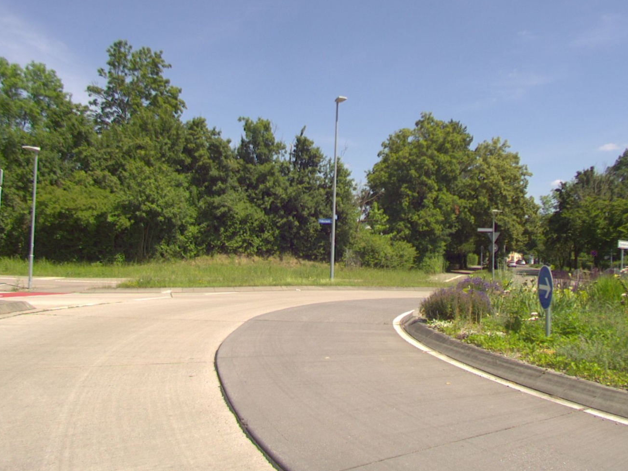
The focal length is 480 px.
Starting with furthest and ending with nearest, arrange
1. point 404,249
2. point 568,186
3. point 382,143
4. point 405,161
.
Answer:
point 568,186
point 382,143
point 405,161
point 404,249

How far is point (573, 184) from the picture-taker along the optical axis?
68.6 meters

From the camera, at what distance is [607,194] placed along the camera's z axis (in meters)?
56.0

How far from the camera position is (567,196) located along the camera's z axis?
195 ft

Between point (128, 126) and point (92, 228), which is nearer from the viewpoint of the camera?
point (92, 228)

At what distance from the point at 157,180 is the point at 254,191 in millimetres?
7283

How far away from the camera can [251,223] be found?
31.2m

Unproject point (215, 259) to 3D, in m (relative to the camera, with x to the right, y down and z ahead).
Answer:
(-6.21, 1.48, 30.17)

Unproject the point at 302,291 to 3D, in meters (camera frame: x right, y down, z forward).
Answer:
(-0.48, 2.20, 19.47)

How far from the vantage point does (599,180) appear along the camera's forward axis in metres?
58.2

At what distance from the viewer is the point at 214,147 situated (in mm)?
30228

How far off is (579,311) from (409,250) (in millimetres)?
31584

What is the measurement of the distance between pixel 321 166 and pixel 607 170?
46.7m

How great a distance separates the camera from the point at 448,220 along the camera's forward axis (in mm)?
50514

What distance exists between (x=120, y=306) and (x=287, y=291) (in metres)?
8.04

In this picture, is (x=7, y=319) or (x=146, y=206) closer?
(x=7, y=319)

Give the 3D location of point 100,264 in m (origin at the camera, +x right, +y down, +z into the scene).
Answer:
(-12.79, 1.68, 28.60)

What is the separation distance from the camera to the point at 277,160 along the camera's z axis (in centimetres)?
3344

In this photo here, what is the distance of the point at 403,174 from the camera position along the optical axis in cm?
4438

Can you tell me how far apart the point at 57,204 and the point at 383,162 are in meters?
33.7

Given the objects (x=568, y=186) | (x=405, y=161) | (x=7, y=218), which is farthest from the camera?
(x=568, y=186)

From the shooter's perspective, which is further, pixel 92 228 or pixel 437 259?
pixel 437 259

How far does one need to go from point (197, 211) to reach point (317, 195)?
812cm
